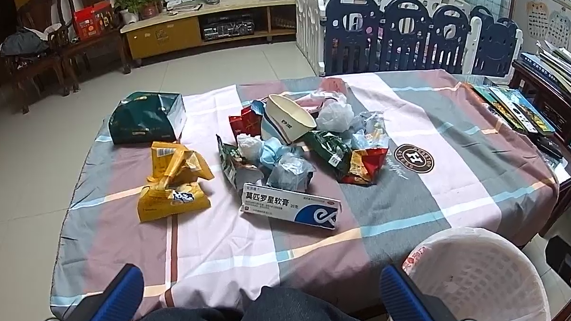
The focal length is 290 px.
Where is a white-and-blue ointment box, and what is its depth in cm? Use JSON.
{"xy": [291, 206], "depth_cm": 39.0}
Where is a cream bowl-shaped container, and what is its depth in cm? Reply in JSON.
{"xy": [289, 119], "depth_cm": 47.1}
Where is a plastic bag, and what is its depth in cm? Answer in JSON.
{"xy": [475, 292], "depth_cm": 39.2}
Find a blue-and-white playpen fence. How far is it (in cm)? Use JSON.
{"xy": [405, 33], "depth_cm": 149.7}
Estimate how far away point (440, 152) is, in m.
0.497
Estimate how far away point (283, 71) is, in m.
1.904
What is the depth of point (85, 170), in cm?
52.8
